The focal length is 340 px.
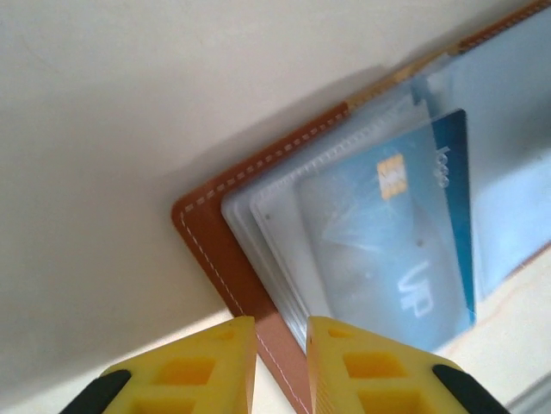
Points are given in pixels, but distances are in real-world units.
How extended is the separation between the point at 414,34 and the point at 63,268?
11.8 cm

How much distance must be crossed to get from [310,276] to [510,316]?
14.1 cm

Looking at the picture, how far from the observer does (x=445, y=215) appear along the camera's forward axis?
4.27 inches

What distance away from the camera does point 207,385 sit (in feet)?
0.193

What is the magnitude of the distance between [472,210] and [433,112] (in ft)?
0.130

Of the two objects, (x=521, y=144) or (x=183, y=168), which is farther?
(x=521, y=144)

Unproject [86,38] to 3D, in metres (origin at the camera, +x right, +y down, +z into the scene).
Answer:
(-0.040, -0.036, 0.071)

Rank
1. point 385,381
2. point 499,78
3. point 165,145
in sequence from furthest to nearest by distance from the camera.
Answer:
point 499,78 > point 165,145 > point 385,381

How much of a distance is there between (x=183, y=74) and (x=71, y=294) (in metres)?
0.062

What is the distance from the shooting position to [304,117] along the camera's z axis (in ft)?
0.316

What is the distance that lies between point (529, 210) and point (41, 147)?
0.545 feet

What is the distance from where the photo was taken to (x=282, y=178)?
86 mm

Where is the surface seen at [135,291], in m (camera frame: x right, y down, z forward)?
(-0.038, 0.023, 0.092)

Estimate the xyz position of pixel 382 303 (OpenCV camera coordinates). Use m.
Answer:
(0.035, 0.031, 0.109)

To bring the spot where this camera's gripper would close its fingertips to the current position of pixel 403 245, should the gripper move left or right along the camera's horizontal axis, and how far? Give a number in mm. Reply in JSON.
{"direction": "right", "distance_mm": 38}

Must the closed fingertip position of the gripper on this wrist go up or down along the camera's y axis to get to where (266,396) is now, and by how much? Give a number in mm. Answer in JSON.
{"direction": "down", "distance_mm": 34}

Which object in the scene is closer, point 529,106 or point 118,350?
point 118,350

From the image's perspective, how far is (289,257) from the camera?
9.3cm

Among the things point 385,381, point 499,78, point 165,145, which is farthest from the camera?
point 499,78

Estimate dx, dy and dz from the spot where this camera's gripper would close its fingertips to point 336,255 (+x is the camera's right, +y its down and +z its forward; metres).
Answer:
(0.016, -0.021, 0.004)

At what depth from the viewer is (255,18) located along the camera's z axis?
0.274 feet

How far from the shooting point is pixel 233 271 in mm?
94

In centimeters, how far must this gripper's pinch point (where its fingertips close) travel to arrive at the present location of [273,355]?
2.3

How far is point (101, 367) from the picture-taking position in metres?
0.094

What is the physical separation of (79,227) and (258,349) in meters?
0.065

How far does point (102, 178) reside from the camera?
0.081 m
